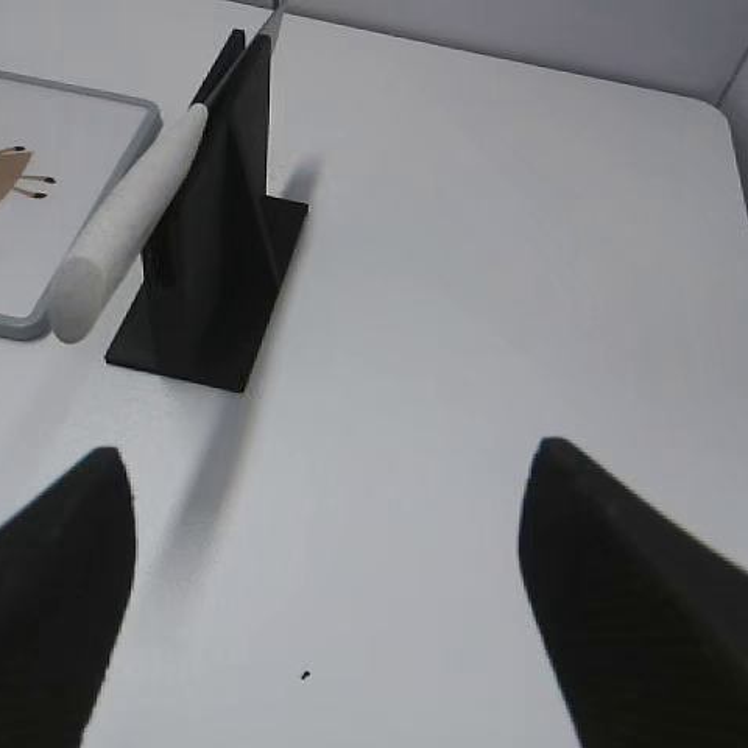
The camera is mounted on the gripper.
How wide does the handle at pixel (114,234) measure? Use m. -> roughly 0.020 metres
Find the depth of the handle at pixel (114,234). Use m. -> It's roughly 0.274 metres from the lens.
